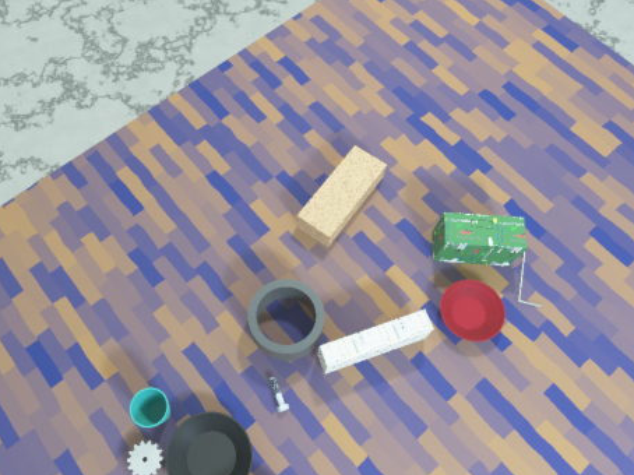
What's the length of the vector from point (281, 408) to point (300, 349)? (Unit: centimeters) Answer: approximately 7.9 centimetres
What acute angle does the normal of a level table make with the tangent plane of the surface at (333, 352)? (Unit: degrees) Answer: approximately 89°
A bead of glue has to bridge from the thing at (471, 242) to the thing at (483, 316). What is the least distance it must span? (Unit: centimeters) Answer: approximately 3.2 centimetres
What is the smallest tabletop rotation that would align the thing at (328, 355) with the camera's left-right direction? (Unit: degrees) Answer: approximately 21°
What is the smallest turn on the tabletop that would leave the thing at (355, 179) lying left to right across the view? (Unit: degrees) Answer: approximately 54°
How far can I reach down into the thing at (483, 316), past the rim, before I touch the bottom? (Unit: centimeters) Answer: approximately 1.6 centimetres
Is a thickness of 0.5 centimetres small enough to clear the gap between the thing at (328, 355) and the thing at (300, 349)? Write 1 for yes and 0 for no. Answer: 1
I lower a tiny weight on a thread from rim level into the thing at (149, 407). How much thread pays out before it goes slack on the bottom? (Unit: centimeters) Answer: approximately 5.1 centimetres
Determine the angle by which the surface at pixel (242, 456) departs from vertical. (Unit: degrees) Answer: approximately 45°
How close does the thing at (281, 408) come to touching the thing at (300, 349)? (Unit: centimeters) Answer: approximately 2.3 centimetres
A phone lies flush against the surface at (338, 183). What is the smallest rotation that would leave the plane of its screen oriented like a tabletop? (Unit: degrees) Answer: approximately 0°
